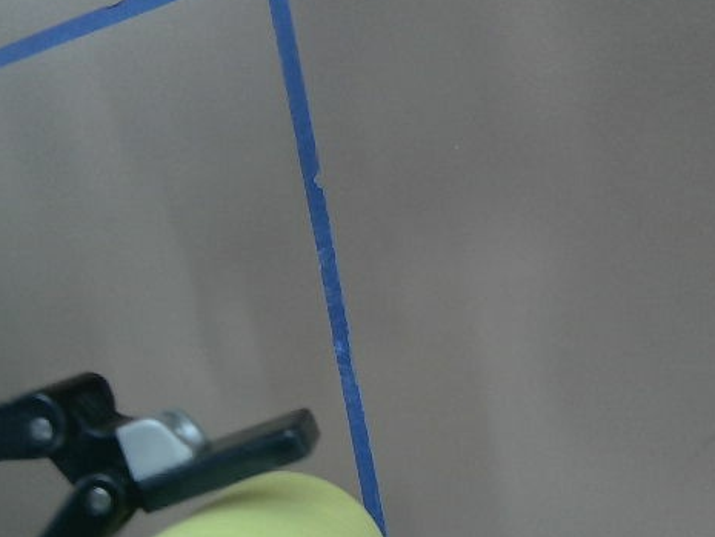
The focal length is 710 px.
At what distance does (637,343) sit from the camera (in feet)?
0.956

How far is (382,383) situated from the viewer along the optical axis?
0.344 metres

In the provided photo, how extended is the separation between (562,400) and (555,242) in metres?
0.070

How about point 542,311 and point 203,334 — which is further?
point 203,334

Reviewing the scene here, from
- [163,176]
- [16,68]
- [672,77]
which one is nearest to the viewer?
[672,77]

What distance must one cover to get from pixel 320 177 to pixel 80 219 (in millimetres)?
158

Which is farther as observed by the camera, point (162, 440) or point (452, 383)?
point (452, 383)

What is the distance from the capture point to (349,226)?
33.5cm

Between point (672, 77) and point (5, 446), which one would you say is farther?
point (672, 77)

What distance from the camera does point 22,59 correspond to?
400 millimetres

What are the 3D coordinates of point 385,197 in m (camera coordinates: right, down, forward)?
(0.013, -0.032, 0.325)

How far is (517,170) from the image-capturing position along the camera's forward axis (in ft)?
0.977

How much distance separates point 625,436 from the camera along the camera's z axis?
30.1 cm

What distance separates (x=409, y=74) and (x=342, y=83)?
0.106ft

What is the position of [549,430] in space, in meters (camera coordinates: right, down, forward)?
(0.085, 0.072, 0.314)

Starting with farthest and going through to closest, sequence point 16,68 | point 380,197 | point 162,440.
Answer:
1. point 16,68
2. point 380,197
3. point 162,440

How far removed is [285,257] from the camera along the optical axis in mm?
352

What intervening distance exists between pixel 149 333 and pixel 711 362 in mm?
283

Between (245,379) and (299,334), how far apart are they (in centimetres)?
4.5

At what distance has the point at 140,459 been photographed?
6.52 inches

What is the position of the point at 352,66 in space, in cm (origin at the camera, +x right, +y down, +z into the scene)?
(-0.2, -8.9, 31.9)

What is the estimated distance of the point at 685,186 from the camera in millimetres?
274

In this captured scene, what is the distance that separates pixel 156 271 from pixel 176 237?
25mm
